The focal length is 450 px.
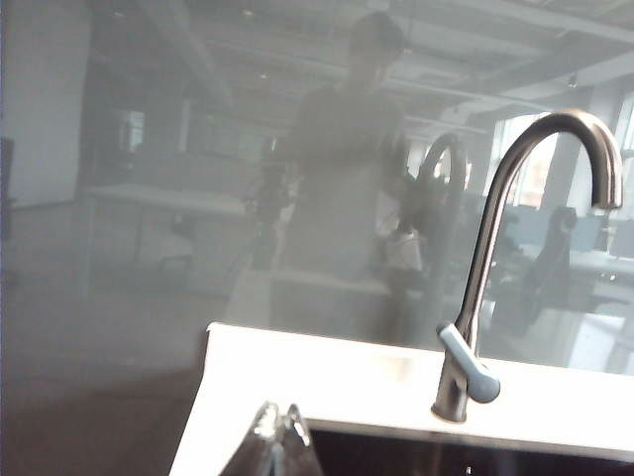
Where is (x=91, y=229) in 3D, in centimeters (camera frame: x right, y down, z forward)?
(-30.6, -1.3, 59.1)

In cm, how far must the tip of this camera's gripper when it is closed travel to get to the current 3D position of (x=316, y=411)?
49.6

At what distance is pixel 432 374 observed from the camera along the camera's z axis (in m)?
0.655

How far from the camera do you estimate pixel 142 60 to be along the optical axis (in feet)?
1.855

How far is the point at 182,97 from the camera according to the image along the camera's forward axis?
0.578 m

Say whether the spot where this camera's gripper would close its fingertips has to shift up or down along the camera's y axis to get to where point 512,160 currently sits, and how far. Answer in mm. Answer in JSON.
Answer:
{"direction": "up", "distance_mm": 133}

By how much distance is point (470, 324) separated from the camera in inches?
22.86

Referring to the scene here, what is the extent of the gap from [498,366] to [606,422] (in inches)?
6.75

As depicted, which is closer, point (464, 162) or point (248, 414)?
point (248, 414)

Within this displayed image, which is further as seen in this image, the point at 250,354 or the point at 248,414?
the point at 250,354

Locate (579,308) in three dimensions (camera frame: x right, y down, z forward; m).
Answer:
(0.389, 0.107, 0.694)

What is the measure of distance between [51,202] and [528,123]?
0.650 meters

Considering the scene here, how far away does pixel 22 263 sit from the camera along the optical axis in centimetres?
58.7

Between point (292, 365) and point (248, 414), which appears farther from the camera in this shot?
point (292, 365)

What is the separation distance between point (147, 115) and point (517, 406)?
0.662 m

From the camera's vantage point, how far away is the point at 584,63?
0.631 meters

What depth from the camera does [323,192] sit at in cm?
61.8

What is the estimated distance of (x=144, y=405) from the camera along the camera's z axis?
63.4 centimetres

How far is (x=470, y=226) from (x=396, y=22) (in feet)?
0.969

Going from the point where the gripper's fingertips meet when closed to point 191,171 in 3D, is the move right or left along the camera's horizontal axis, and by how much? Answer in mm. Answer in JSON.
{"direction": "left", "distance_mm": 167}

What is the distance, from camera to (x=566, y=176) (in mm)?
661

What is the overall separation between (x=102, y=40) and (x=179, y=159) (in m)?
0.167

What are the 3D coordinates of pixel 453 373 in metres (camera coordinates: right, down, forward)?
(0.162, 0.170, 0.572)

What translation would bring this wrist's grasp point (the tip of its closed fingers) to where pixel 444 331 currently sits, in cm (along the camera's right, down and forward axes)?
(14.7, 6.9, 42.7)

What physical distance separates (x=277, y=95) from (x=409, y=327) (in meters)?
0.376
